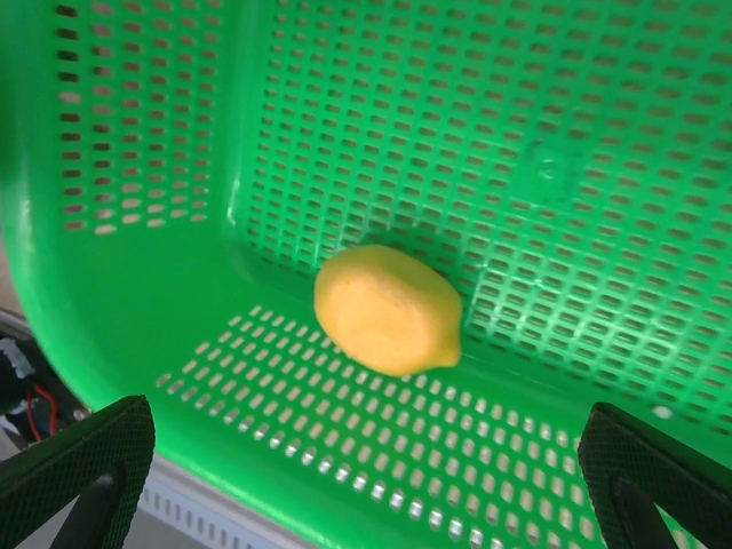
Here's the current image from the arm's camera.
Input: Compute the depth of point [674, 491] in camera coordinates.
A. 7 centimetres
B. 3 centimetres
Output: A
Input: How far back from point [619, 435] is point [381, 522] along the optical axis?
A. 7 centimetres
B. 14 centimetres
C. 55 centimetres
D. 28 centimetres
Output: A
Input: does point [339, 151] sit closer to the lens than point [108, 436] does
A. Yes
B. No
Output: B
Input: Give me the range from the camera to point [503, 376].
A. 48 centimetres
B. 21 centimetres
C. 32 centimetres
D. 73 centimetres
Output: B
